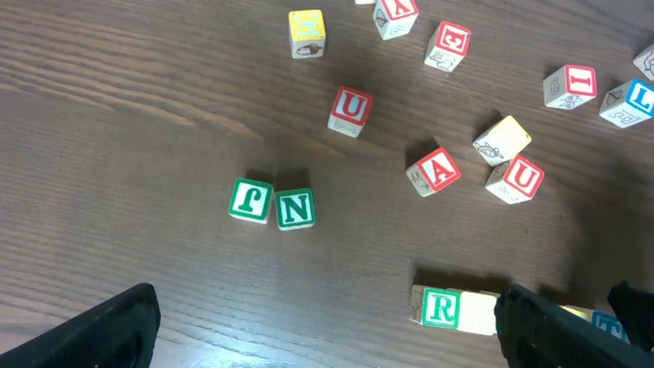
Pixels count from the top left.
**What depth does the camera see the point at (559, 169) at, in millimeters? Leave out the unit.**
336

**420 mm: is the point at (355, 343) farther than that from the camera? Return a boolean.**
false

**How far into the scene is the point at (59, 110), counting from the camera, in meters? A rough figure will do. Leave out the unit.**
0.30

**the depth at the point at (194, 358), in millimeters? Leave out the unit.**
273

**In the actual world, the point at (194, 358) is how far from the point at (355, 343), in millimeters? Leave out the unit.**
130

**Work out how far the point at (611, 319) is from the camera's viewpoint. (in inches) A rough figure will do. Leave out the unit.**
11

